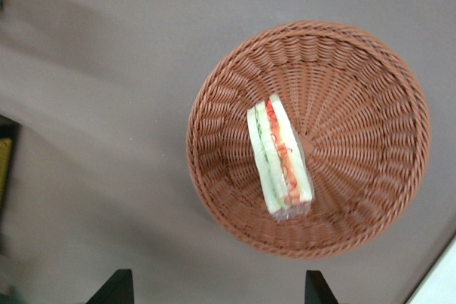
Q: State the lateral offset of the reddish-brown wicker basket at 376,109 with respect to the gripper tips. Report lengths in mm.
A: About 186 millimetres right, I think.
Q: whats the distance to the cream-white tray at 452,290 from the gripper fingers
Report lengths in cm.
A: The gap is 44.6 centimetres.
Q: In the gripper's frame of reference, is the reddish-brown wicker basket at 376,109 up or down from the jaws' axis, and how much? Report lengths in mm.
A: The gripper should go 108 millimetres up.
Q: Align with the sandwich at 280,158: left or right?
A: Easy: right.
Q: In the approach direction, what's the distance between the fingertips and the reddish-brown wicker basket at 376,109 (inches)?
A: About 9.2 inches.
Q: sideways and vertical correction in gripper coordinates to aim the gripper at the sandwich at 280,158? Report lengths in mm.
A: Shift 54 millimetres right and 50 millimetres up.
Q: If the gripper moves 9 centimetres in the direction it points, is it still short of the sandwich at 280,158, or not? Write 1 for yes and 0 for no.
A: 1
